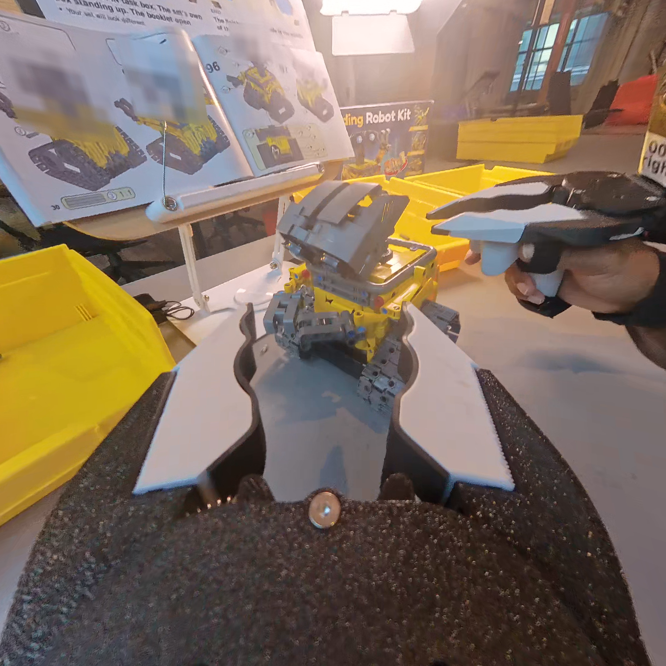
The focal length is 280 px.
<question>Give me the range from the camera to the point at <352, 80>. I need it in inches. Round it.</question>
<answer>23</answer>
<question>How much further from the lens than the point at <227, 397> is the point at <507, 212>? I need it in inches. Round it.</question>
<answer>5</answer>
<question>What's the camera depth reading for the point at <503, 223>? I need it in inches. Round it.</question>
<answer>8</answer>
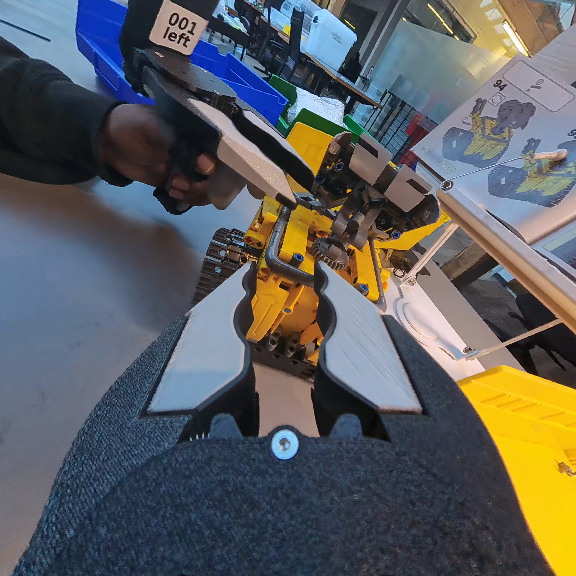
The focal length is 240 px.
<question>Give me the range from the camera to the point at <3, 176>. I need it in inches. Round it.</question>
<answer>9</answer>
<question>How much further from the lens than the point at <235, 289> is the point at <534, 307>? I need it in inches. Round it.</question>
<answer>58</answer>
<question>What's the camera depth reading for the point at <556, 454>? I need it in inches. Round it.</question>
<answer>12</answer>
